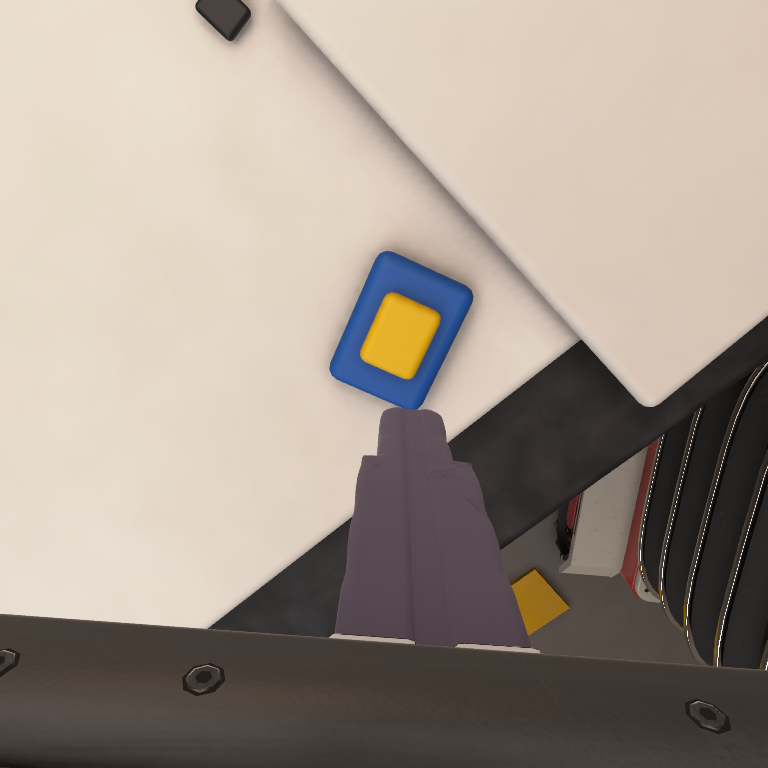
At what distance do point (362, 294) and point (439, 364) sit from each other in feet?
0.227

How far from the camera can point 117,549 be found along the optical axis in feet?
1.468

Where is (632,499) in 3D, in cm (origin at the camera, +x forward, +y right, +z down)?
(106.5, 46.0, 21.4)

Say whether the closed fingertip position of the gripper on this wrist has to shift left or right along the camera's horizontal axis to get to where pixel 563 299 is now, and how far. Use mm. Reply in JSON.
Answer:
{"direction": "right", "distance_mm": 106}

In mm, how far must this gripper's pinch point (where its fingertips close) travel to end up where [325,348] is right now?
204

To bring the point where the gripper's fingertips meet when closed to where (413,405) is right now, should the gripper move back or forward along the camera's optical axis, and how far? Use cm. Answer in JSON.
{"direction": "forward", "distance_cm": 18.5}

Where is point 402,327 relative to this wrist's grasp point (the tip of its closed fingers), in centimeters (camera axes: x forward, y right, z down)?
(16.1, 0.3, -5.6)

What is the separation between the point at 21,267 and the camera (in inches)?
15.31

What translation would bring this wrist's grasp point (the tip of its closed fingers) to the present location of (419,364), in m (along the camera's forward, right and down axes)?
(0.170, 0.014, -0.033)

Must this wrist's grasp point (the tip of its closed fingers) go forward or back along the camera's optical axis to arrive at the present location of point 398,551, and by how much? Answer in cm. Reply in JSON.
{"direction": "back", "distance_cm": 9.3}

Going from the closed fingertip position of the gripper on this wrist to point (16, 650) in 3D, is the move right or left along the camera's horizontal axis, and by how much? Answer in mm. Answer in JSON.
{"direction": "left", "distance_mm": 53}

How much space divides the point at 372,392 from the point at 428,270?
8.9 centimetres

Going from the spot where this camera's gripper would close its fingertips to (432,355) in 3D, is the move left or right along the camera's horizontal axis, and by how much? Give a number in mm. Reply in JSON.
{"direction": "right", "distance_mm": 23}

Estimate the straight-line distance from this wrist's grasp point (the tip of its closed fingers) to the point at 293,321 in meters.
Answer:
0.210

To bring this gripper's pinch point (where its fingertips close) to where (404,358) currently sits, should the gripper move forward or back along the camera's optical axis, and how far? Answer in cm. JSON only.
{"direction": "forward", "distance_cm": 16.6}

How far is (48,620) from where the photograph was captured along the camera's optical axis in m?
0.074

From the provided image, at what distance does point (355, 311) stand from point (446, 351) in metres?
0.066

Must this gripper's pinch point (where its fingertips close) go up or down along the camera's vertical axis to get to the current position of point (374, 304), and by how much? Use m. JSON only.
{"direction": "up", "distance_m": 0.072}

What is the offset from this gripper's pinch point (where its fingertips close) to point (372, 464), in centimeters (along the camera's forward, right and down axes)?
(-5.3, -1.2, 0.1)

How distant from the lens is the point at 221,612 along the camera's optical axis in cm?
46.2
